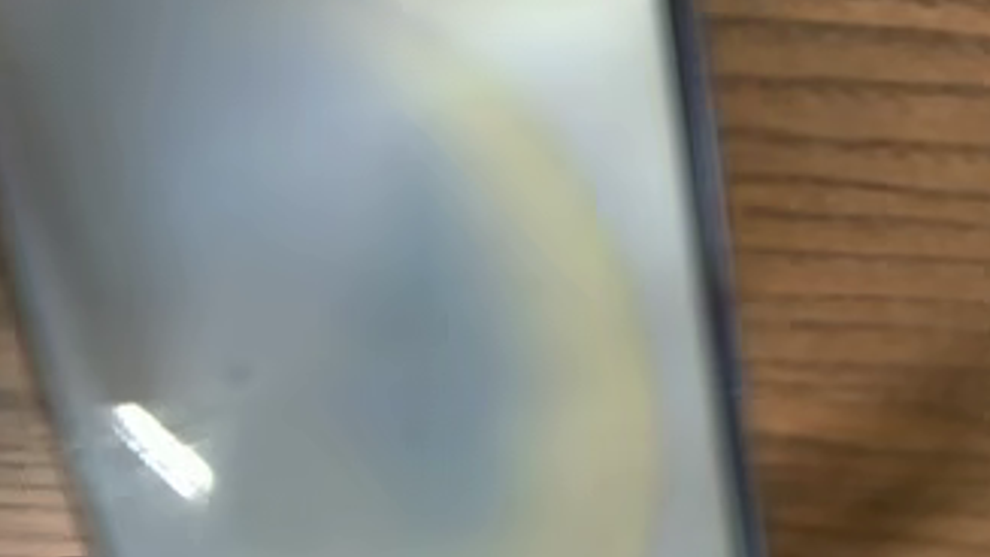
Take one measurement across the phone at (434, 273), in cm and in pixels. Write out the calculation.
Actual size: about 11.3 cm
Edges: (27, 344), (723, 224)
Apparent size = sqrt((723 - 27)^2 + (344 - 224)^2) = 706 px
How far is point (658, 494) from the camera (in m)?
0.200
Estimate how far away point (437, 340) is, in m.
0.167
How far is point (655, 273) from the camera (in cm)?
17.3
